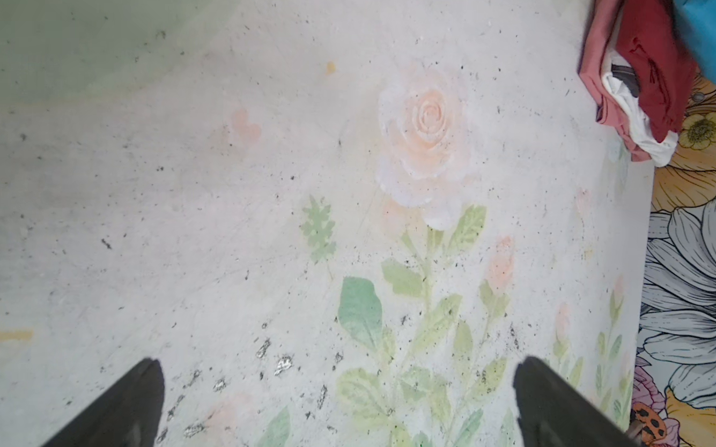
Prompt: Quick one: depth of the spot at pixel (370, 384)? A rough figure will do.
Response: About 24 centimeters

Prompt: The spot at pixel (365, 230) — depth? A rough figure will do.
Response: About 22 centimeters

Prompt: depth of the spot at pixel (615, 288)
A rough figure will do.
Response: About 54 centimeters

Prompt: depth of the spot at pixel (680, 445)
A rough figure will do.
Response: About 68 centimeters

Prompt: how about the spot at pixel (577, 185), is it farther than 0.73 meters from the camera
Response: No

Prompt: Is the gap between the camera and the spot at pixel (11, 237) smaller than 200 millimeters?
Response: Yes

